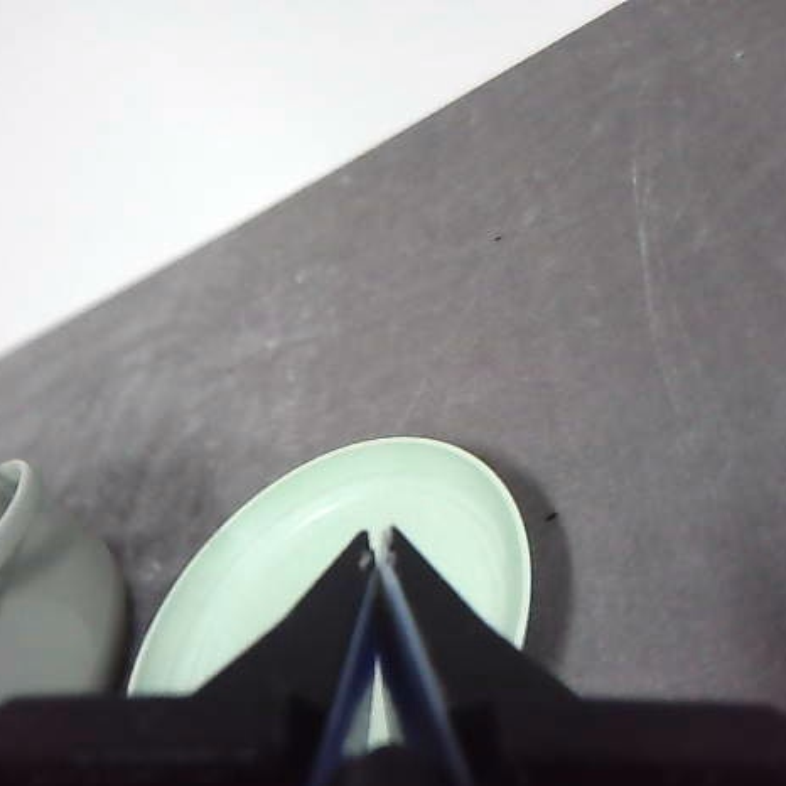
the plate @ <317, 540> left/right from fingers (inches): 1.2 left
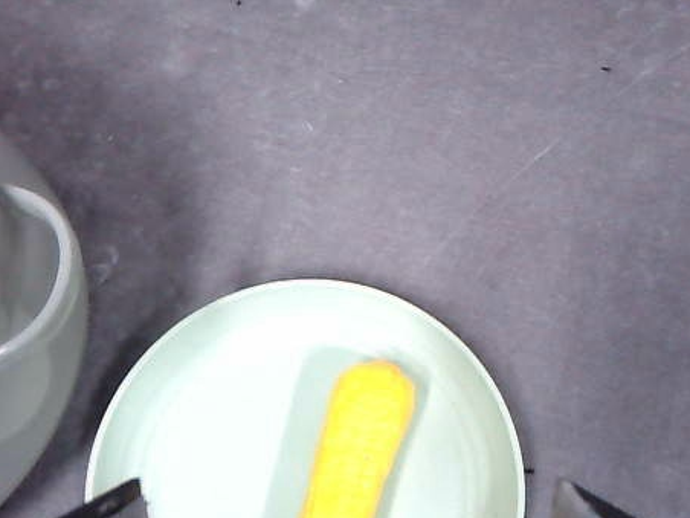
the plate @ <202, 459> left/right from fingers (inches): 2.9 left
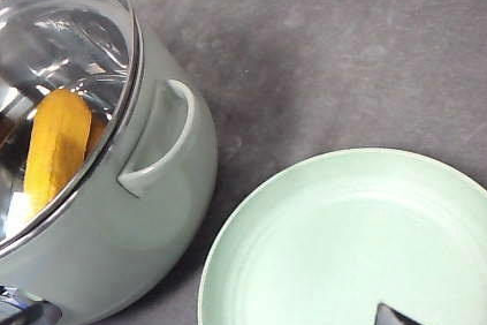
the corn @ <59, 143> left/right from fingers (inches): 4.6 left
